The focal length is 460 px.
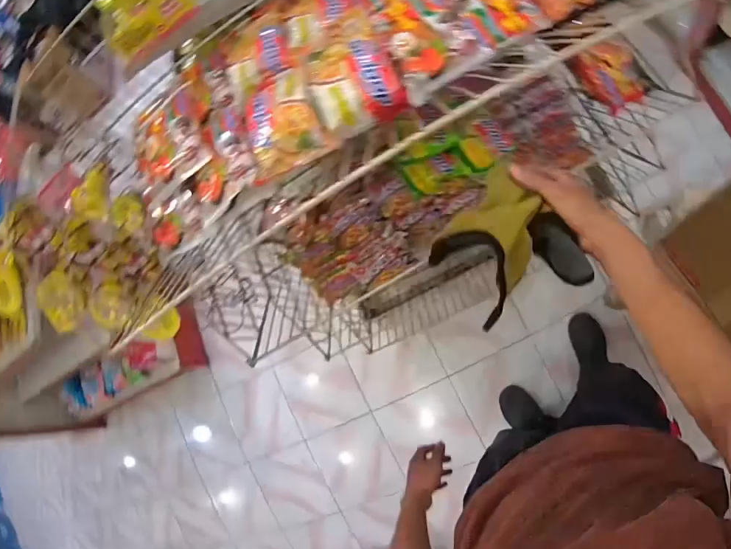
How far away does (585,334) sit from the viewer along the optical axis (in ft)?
4.151

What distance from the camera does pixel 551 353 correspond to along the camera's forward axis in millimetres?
1318

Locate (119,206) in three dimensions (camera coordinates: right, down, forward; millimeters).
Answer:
(-432, -105, 697)

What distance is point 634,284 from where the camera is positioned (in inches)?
16.52

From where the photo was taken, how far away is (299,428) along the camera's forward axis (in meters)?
1.577

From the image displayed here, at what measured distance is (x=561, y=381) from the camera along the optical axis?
1.286 meters

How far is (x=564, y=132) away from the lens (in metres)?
0.934

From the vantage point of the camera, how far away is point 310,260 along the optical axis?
1110 millimetres

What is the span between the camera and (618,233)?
16.90 inches

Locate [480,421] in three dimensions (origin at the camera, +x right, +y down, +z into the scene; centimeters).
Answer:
(35.7, 48.3, 139.3)

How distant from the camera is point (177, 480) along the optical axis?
1.830 metres
